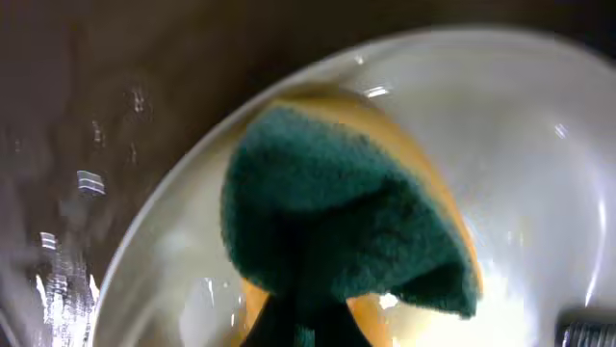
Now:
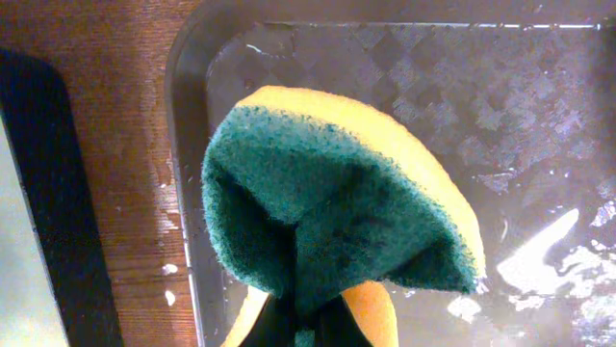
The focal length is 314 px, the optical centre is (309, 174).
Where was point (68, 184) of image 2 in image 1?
out of view
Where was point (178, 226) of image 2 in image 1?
out of view
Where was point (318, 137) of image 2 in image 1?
moved
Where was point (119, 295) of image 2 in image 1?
out of view
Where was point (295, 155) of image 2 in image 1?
moved
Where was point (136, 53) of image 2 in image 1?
out of view
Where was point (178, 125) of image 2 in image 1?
out of view
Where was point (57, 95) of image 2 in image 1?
out of view
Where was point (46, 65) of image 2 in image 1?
out of view
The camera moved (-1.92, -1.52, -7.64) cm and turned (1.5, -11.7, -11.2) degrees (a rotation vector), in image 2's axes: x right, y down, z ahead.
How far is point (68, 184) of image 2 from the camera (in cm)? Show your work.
Match in image 1: out of view, so can't triangulate
Depth by eye ≈ 15.2 cm
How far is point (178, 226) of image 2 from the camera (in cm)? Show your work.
Match in image 1: out of view, so can't triangulate
Depth by eye ≈ 17.7 cm
